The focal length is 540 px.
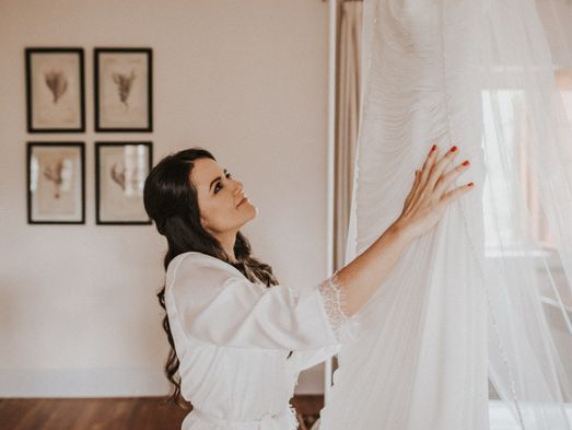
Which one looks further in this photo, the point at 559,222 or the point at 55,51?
the point at 55,51

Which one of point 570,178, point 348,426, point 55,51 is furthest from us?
point 55,51

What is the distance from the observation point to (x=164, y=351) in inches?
140

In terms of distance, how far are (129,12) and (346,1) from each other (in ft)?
4.53

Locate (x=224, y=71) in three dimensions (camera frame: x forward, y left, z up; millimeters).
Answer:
(3466, 395, 924)

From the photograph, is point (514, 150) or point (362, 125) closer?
point (514, 150)

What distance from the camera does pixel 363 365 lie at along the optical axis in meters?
1.18

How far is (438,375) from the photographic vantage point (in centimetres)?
106

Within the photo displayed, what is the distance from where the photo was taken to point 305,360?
1.50 m

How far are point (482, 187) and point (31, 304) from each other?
3.25 m

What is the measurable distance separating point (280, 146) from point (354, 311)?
2.55 meters

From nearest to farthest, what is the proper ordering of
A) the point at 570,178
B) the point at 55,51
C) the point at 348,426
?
the point at 570,178 < the point at 348,426 < the point at 55,51

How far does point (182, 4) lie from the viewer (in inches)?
135

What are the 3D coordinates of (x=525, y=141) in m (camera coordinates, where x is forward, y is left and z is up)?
(0.99, -0.43, 0.13)

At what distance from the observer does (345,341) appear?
1.26m

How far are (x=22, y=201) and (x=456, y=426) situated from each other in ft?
10.6

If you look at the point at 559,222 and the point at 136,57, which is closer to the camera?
the point at 559,222

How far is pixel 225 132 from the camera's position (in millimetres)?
3484

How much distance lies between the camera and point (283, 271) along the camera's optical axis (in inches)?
140

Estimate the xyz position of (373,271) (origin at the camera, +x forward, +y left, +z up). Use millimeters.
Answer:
(1043, -165, -108)

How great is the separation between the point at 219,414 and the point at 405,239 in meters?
0.63

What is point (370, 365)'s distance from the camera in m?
1.17

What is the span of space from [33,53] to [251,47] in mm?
1403
